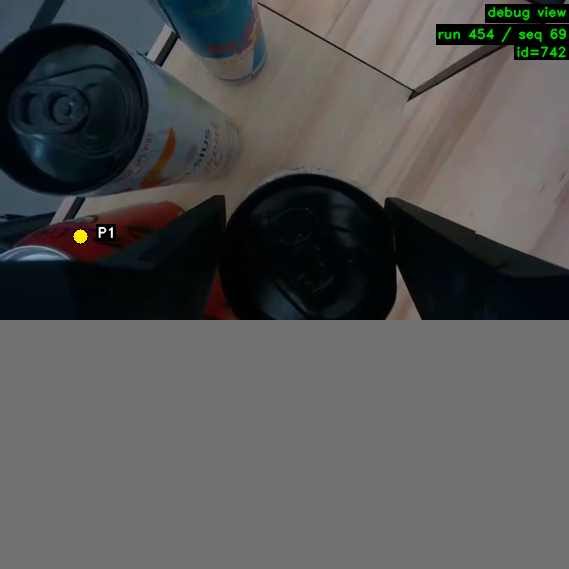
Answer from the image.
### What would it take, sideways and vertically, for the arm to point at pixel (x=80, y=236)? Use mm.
left: 107 millimeters, then down: 22 millimeters

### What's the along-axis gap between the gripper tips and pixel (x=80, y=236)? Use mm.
around 17 millimeters

